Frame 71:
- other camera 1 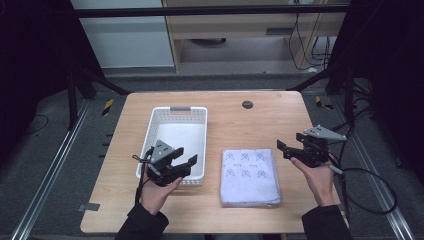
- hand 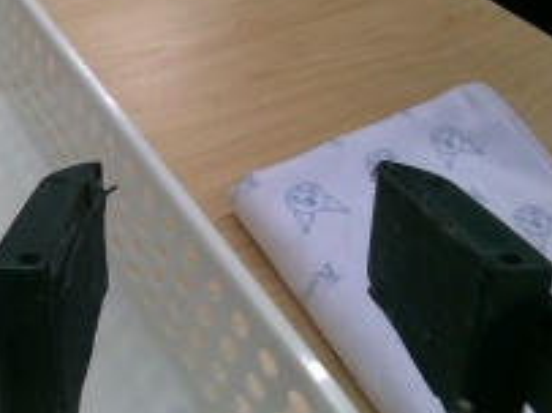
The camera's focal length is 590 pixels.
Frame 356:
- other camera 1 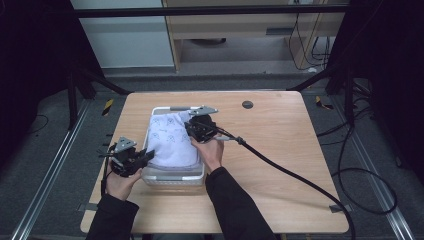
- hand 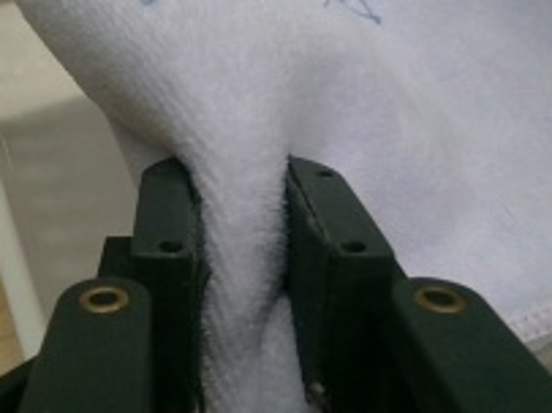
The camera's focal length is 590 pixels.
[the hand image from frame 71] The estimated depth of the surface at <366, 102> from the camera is 16.0 inches.
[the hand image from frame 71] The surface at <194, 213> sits 7.8 inches from the camera.
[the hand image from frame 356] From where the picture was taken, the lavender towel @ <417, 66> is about 6.3 inches away.
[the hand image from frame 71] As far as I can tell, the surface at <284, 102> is 15.2 inches from the camera.
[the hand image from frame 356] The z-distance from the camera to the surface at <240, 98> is 3.8 inches.
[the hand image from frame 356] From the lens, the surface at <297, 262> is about 3.6 inches away.
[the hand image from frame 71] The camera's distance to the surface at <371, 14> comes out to 19.2 inches.
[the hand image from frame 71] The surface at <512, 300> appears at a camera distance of 3.0 inches.
